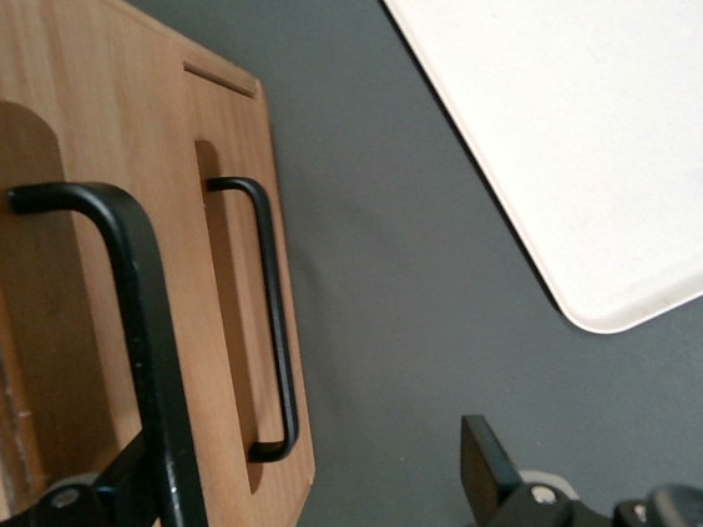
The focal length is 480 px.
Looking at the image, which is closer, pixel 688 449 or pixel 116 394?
pixel 116 394

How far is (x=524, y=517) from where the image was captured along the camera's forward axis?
3.57 inches

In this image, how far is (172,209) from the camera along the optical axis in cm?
22.4

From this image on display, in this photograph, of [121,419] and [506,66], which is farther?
[506,66]

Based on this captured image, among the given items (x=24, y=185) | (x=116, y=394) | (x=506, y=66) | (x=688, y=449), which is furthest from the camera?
(x=688, y=449)

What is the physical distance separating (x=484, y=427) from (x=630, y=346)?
29.6 centimetres

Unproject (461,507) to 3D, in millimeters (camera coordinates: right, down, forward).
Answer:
(96, 212, 417)

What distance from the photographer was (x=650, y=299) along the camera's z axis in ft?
1.172

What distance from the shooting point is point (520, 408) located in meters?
0.391

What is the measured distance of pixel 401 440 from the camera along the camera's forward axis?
41.5 centimetres

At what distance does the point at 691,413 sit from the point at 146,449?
404 mm

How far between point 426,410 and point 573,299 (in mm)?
148

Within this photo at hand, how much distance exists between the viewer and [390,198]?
377 mm

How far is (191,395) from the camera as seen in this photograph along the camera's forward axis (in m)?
0.226

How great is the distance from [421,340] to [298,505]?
0.163 metres

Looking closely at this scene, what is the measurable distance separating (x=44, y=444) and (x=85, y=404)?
1.9cm

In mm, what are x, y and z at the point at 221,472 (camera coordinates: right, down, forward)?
(-67, 108, 246)

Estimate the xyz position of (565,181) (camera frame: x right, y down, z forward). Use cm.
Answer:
(15.6, -6.0, 35.2)

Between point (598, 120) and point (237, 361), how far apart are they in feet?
0.973

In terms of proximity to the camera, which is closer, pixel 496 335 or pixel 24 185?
pixel 24 185

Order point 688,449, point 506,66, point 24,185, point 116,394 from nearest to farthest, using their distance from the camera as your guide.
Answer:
point 24,185, point 116,394, point 506,66, point 688,449

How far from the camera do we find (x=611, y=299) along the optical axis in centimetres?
36.2

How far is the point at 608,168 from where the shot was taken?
13.61 inches
